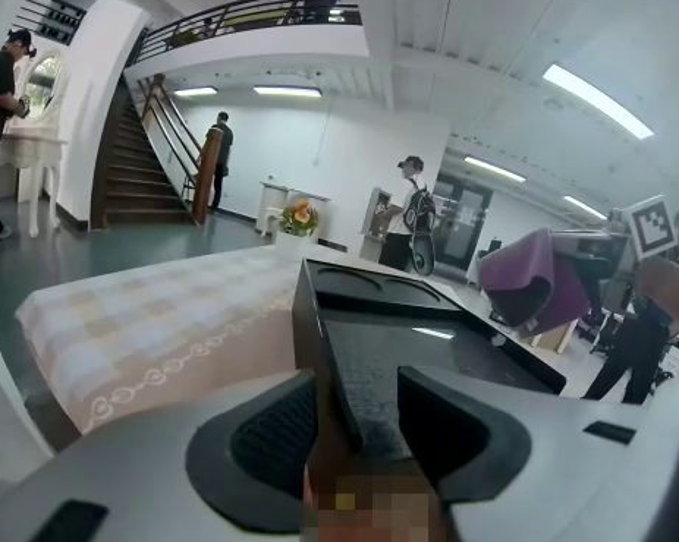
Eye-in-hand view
(1) In this image, which is closer: the spot at pixel 511,374 or the spot at pixel 406,78?
Solution: the spot at pixel 511,374
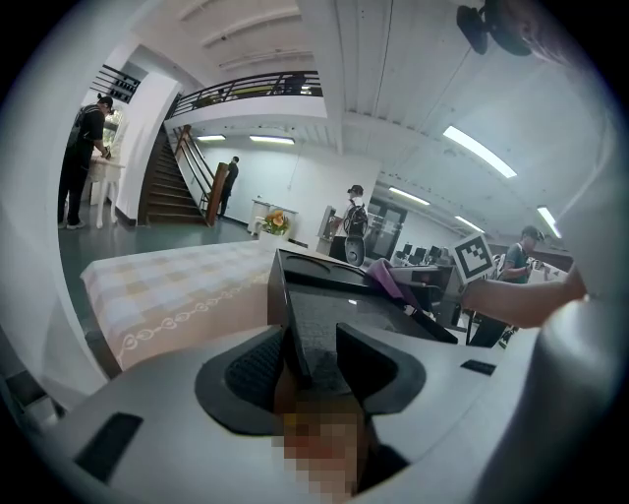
(2) In this image, which is closer: the spot at pixel 331,192 or the spot at pixel 211,225?
Solution: the spot at pixel 211,225
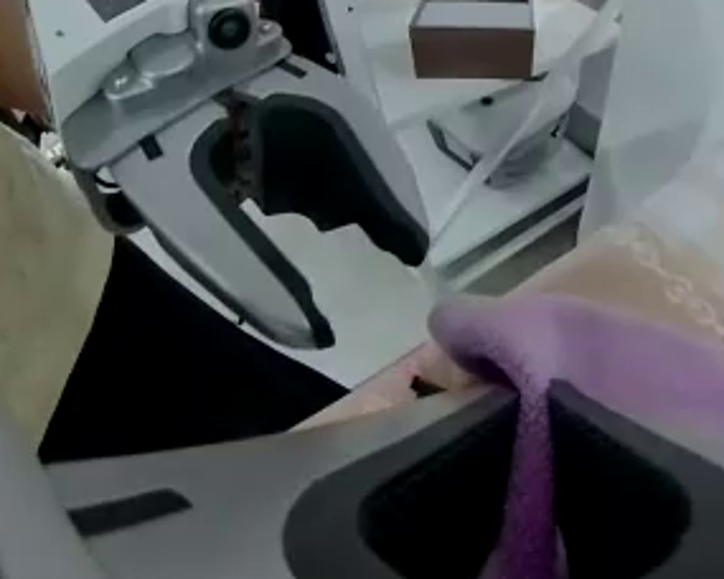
(3) In this image, which is closer: the spot at pixel 415,34 or the spot at pixel 549,140?
Solution: the spot at pixel 415,34
